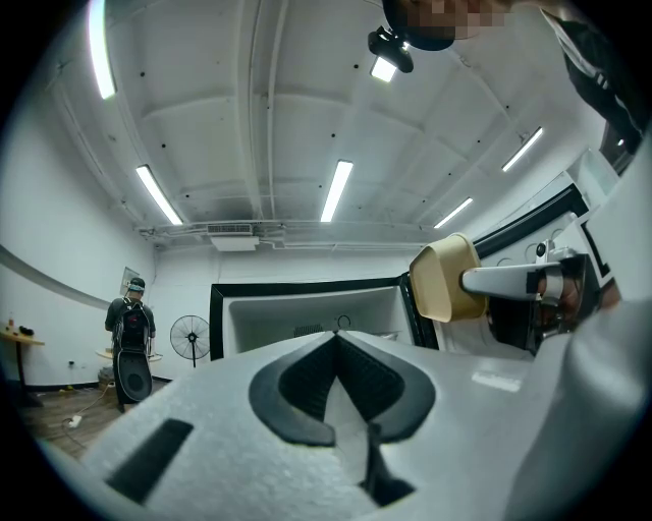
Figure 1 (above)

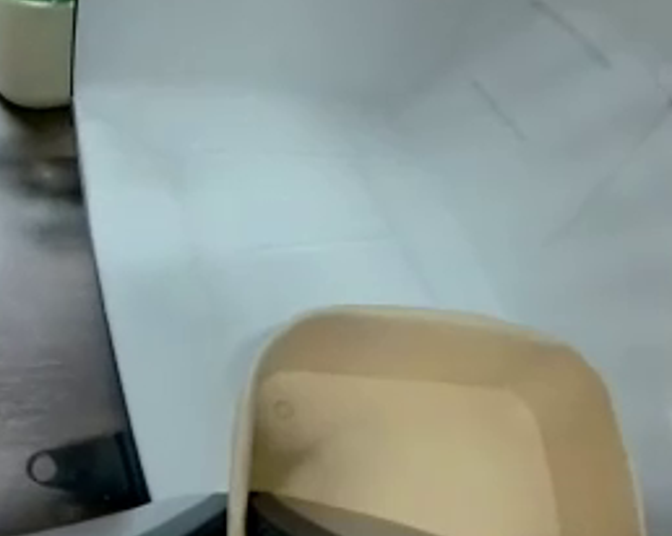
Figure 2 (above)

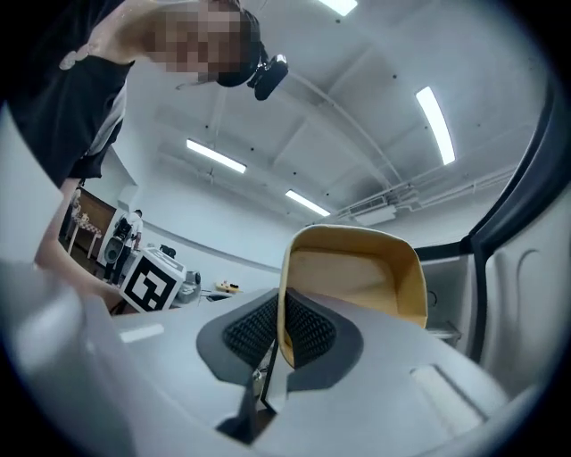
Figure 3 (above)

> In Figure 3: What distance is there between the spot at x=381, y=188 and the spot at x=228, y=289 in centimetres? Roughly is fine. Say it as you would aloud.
Four hundred twenty-nine centimetres
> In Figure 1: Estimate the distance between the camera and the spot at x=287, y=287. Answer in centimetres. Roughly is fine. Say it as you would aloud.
Twenty-seven centimetres
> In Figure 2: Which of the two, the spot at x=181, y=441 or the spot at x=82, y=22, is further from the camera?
The spot at x=82, y=22
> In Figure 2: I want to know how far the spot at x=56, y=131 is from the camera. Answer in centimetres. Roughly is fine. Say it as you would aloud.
Twenty-three centimetres
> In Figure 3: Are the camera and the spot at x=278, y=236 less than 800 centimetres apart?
Yes
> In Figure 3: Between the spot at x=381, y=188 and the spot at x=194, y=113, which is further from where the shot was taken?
The spot at x=381, y=188
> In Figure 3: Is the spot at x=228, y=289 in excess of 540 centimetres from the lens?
No
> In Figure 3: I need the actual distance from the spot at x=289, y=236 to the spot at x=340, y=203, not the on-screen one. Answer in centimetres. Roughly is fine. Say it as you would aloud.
One hundred eighty-two centimetres
